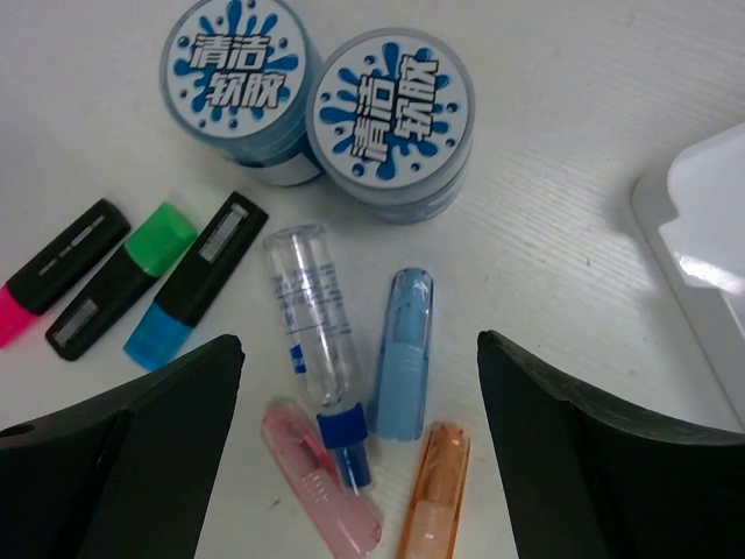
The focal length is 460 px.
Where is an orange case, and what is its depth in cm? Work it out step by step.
Position in the image: (437, 495)
Opposite edges: (414, 488), (461, 499)
Size in pixels = √((461 − 414)² + (499 − 488)²) = 48 px
Real size ≈ 2.4 cm
Distance = focal length × real size / size in pixels = 460 × 2.4 / 48 = 23.0 cm
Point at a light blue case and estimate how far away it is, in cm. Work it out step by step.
Position in the image: (404, 355)
Opposite edges: (395, 439), (414, 268)
Size in pixels = √((414 − 395)² + (439 − 268)²) = 172 px
Real size ≈ 8.5 cm
Distance = focal length × real size / size in pixels = 460 × 8.5 / 172 = 22.7 cm
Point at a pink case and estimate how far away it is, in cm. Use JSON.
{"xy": [320, 495], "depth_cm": 23.1}
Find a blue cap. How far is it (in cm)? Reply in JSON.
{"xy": [342, 427], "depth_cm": 21.9}
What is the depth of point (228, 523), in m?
0.249
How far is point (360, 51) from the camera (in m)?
0.176
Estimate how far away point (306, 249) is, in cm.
21.9
